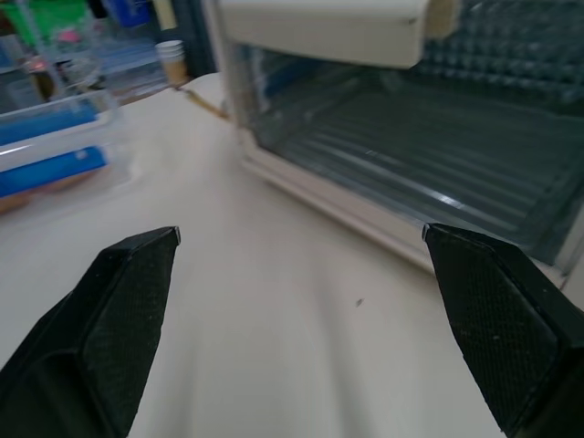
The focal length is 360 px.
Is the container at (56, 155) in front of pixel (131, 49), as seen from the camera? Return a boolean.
true
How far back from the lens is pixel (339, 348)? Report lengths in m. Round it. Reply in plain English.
Seen from the camera, pixel (339, 348) lies at a depth of 0.20 m.
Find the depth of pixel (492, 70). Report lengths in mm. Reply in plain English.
The depth of pixel (492, 70) is 339 mm.
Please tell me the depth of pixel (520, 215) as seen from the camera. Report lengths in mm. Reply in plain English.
The range from the camera to pixel (520, 215) is 227 mm.
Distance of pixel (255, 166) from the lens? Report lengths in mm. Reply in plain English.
The range from the camera to pixel (255, 166) is 325 mm.
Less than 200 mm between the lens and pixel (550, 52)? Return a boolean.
false
